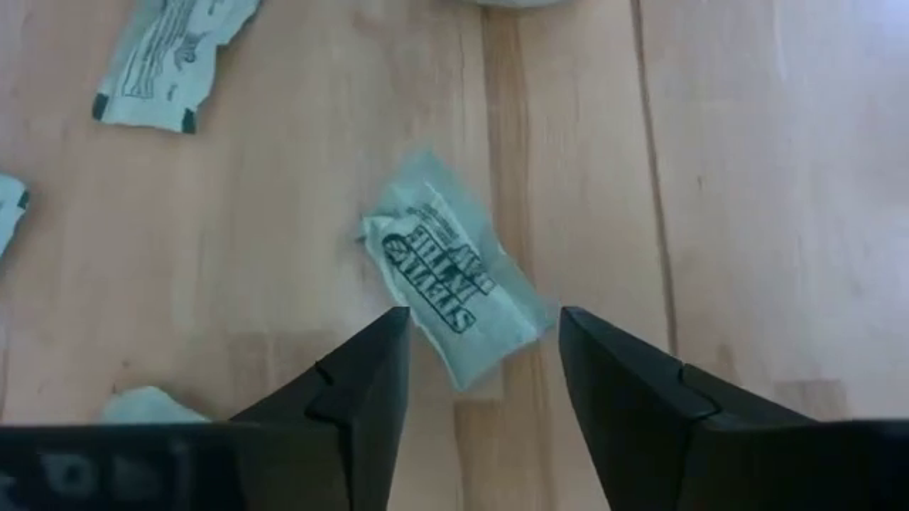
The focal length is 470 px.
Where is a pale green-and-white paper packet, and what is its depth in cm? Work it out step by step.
Pixel: (159, 78)
Endpoints: (121, 34), (213, 76)
Span in the image = √((213 - 121)² + (76 - 34)²) = 101 px
Actual span ≈ 2.9 cm
Depth = focal length × actual span / span in the image = 470 × 2.9 / 101 = 13.5 cm
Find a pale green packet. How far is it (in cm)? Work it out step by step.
Pixel: (452, 276)
Endpoints: (390, 184), (509, 353)
Span in the image = √((509 - 390)² + (353 - 184)²) = 207 px
Actual span ≈ 5.4 cm
Depth = focal length × actual span / span in the image = 470 × 5.4 / 207 = 12.3 cm
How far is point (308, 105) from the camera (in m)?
0.130
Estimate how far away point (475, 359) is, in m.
0.115
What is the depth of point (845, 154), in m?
0.125
